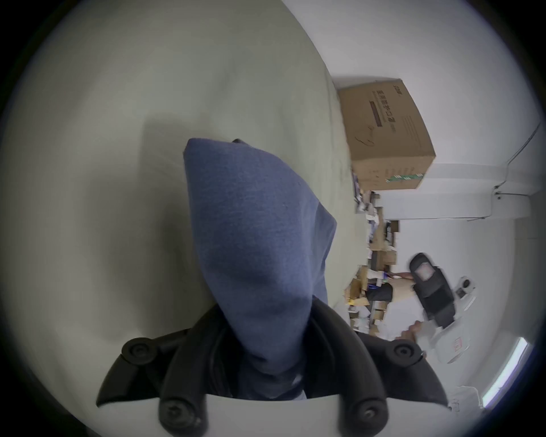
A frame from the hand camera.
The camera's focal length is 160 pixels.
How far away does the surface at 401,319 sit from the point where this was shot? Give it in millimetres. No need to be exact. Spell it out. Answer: Two thousand seventy millimetres.
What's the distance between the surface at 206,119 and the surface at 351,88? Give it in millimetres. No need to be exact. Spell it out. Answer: One thousand two hundred eleven millimetres.
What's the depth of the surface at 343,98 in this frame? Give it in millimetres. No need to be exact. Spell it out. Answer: Eight hundred one millimetres.
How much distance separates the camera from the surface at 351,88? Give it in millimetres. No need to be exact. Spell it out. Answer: Seven hundred sixty-nine millimetres.
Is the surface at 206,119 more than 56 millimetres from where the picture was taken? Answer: Yes.
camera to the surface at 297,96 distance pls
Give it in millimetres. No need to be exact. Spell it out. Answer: Two hundred fourteen millimetres.
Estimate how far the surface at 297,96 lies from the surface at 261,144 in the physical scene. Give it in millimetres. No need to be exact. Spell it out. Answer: One hundred sixty-one millimetres.
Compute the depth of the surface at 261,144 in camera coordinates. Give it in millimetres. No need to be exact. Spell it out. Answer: One hundred thirty-nine millimetres.
